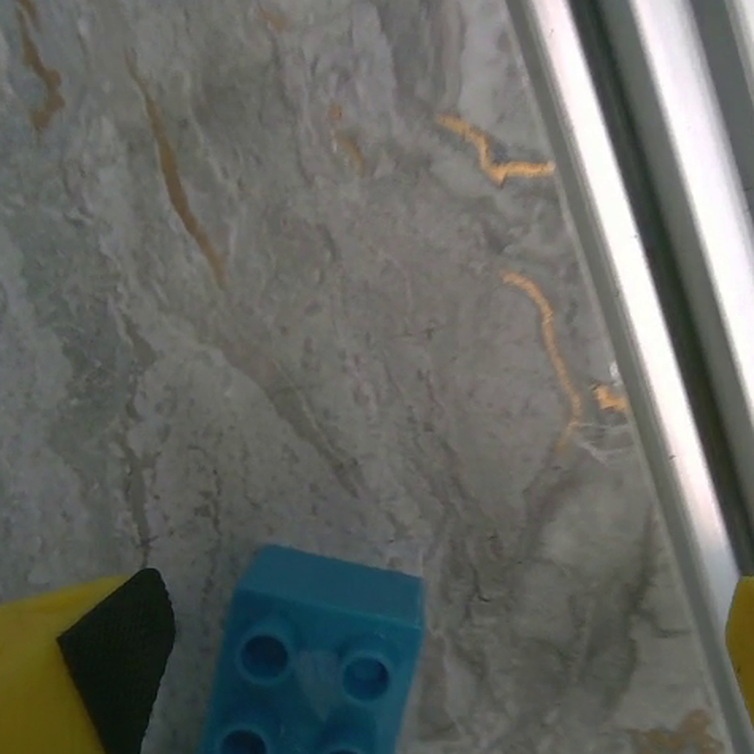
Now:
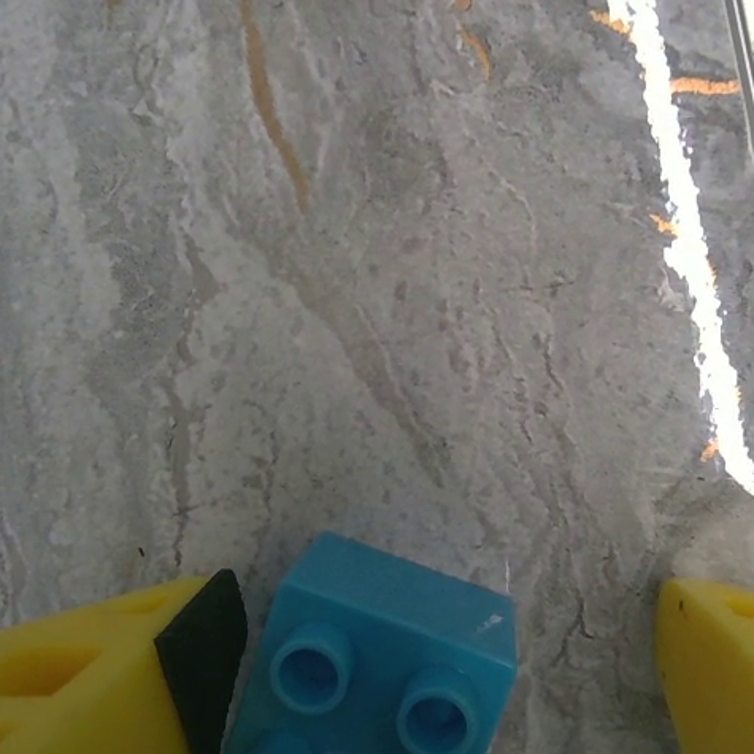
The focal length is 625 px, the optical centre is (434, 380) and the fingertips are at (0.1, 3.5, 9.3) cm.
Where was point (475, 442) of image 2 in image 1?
[380, 459]
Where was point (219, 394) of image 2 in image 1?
[166, 443]
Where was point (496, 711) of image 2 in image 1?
[411, 663]
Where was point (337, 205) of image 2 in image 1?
[249, 281]
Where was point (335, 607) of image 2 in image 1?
[279, 601]
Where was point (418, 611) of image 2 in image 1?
[345, 597]
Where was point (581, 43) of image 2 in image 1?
[431, 140]
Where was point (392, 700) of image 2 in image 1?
[331, 666]
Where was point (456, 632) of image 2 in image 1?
[378, 608]
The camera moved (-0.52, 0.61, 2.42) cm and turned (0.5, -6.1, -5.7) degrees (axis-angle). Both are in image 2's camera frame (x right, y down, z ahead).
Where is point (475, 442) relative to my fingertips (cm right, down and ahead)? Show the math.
Match in image 1: (380, 459)
Lens distortion: small
Without the rotation = (380, 459) rotated by (-0.5, 6.1, 5.7) degrees = (439, 462)
Shift in x = 439 − 475 = -36 px
Pixels from centre = 439 − 434 = 5 px
Depth = (focal length × move right − pixels from centre × move ahead) ÷ shift = (625 × (-0.52) − 5 × 2.42) ÷ (-36) = (-325 − 12.1) ÷ (-36) = -337.1 ÷ (-36) = 9.4 cm
Right of the camera = (x − centre x) × depth ÷ focal length = (475 − 434) × 9.4 ÷ 625 = 0.6 cm
Down from the camera = (y − centre y) × depth ÷ focal length = (442 − 380) × 9.4 ÷ 625 = 0.9 cm
Offset = (right, down, depth) − fingertips = (0.6, 0.9, 9.4) − (0.1, 3.5, 9.3) = (0.5, -2.6, 0.1) cm
Between the fingers? no
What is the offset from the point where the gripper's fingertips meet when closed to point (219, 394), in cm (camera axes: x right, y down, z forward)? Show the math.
Match in image 1: (166, 443)
Lens distortion: small
Without the rotation = (166, 443) rotated by (-0.5, 6.1, 5.7) degrees = (236, 423)
Shift in y = 423 − 394 = 29 px
Pixels from centre = 423 − 380 = 43 px
Depth = (focal length × move down − pixels from centre × move ahead) ÷ shift = (625 × 0.61 − 43 × 2.42) ÷ 29 = (381.25 − 104.06) ÷ 29 = 277.19 ÷ 29 = 9.6 cm
Right of the camera = (x − centre x) × depth ÷ focal length = (219 − 434) × 9.6 ÷ 625 = -3.3 cm
Down from the camera = (y − centre y) × depth ÷ focal length = (394 − 380) × 9.6 ÷ 625 = 0.2 cm
Offset = (right, down, depth) − fingertips = (-3.3, 0.2, 9.6) − (0.1, 3.5, 9.3) = (-3.4, -3.3, 0.3) cm
Between the fingers? no
